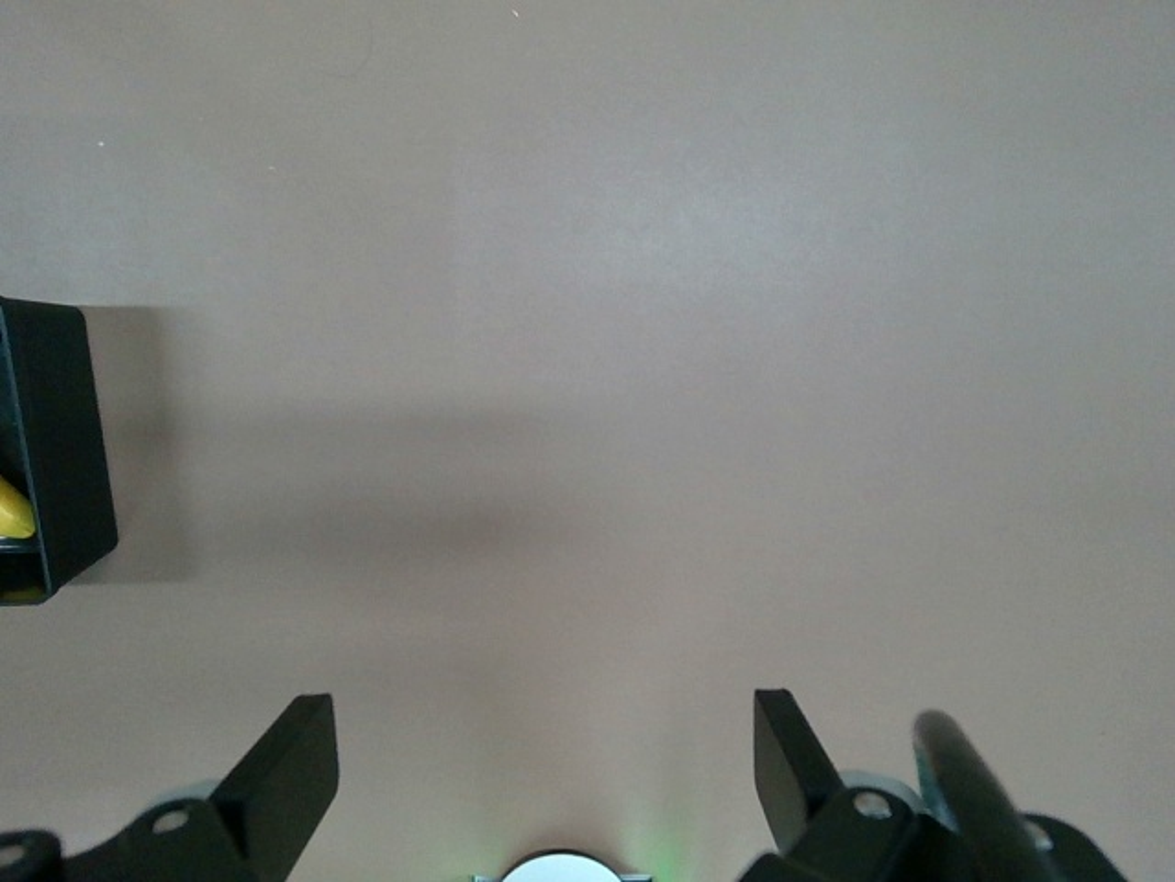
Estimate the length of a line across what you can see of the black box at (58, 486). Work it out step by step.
True size ≈ 23.1 cm
Edge pixels: (58, 305), (58, 590)
Size in the image = 590 − 305 = 285 px
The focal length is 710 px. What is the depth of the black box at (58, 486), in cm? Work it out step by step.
Depth = focal length × true size / size in the image = 710 × 23.1 / 285 = 57.5 cm
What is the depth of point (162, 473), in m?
0.649
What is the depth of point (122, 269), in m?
0.613
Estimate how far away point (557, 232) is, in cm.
61.2
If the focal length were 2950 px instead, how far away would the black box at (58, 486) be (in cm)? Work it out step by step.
Depth = focal length × true size / size in the image = 2950 × 23.1 / 285 = 239.1 cm
